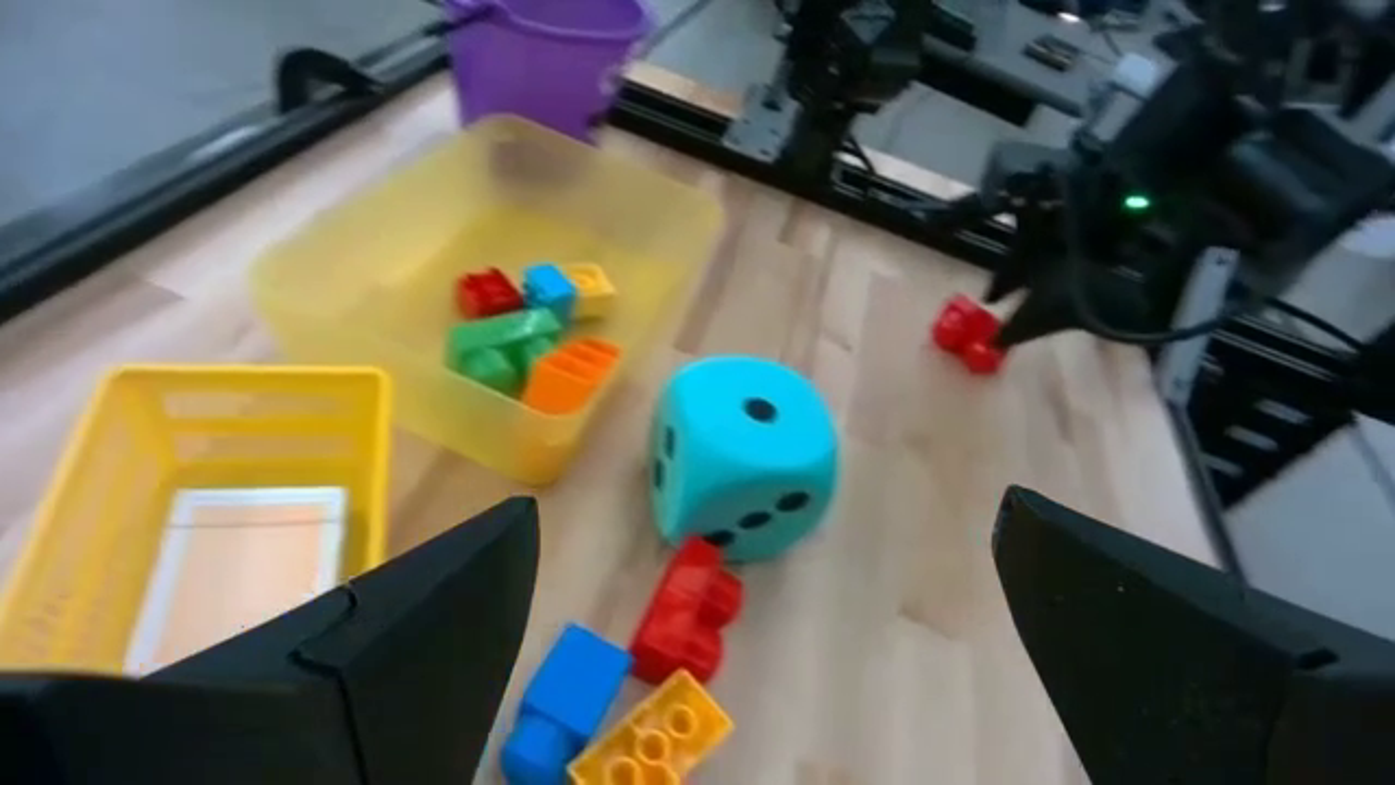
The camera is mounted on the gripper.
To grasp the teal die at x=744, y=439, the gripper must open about 9 centimeters.
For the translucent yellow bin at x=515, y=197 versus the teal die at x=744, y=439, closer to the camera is the teal die.
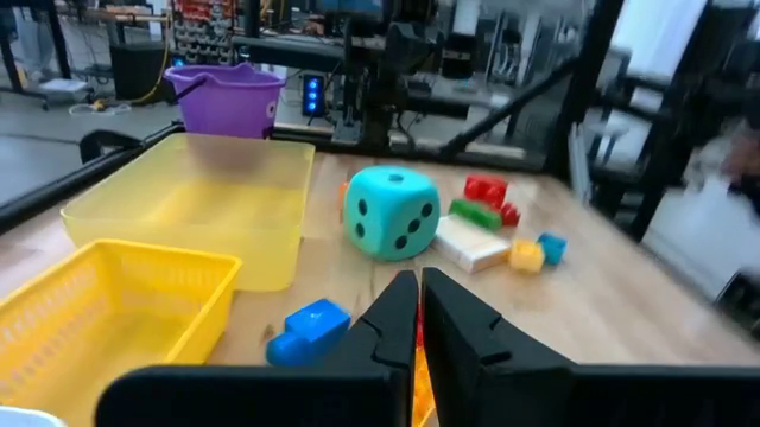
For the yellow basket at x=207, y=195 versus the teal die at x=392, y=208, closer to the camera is the teal die.
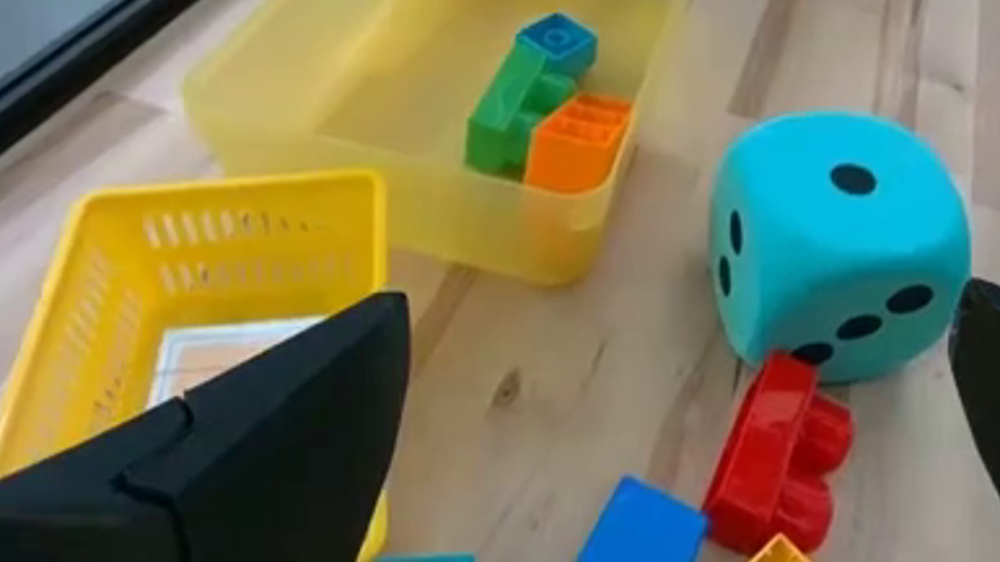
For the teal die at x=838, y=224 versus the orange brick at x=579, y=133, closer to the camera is the teal die.
